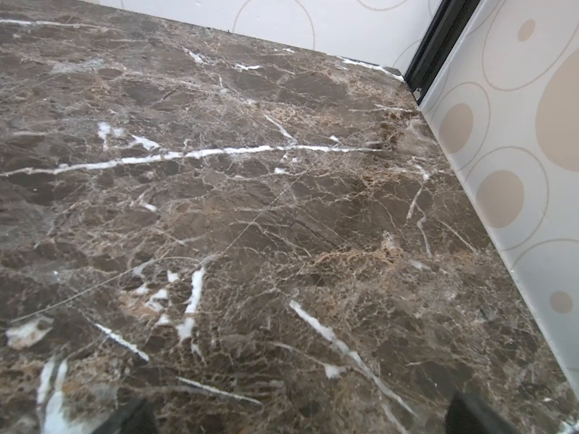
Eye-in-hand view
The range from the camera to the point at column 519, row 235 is 297mm.
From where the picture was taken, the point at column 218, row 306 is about 169mm away.
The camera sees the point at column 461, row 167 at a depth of 375mm.
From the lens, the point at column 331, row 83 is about 342mm away.
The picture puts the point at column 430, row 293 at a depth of 204mm.
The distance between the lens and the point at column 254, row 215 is 212mm.
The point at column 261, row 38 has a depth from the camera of 365mm.
